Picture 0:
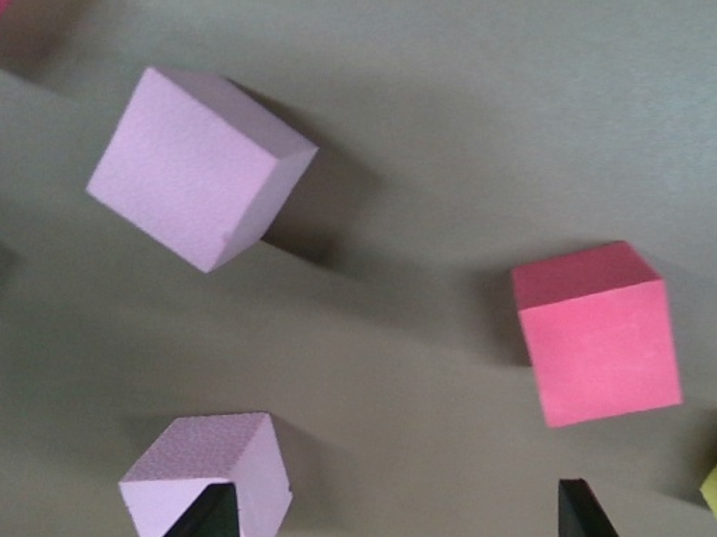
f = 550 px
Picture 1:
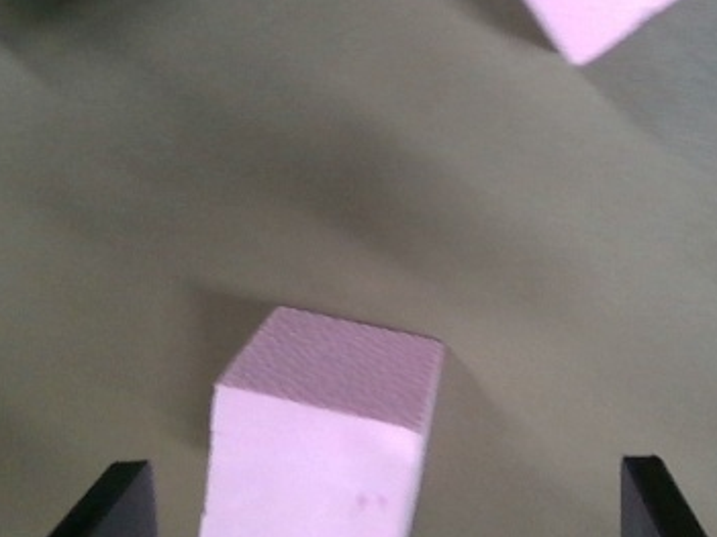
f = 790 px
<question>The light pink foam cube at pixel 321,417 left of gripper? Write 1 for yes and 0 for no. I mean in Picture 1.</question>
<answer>1</answer>
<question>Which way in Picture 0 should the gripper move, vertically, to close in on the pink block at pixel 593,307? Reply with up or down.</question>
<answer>up</answer>
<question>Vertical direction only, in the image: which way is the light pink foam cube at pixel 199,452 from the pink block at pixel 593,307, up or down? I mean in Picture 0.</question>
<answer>down</answer>
